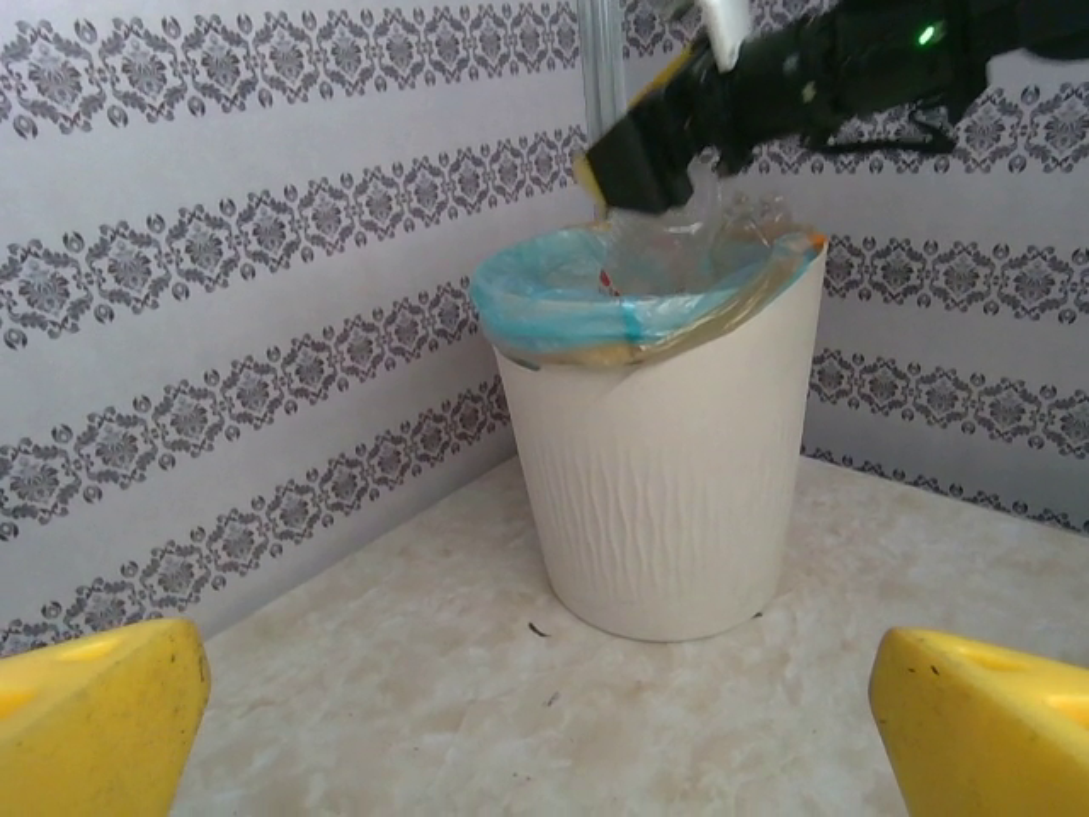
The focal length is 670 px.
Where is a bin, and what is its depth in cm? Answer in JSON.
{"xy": [659, 467], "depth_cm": 45.9}
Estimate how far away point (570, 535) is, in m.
0.535
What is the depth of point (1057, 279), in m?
0.599
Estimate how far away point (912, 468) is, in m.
0.763
